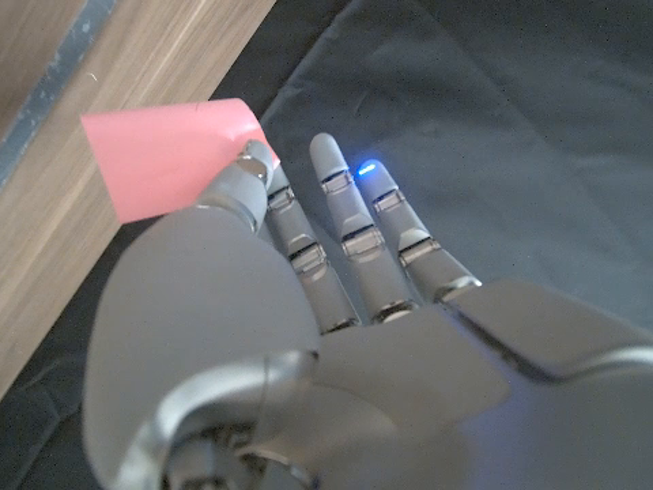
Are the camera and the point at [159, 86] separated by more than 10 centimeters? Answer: Yes
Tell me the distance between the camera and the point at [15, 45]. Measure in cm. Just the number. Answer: 12.3
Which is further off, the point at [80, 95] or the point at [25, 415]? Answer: point at [25, 415]
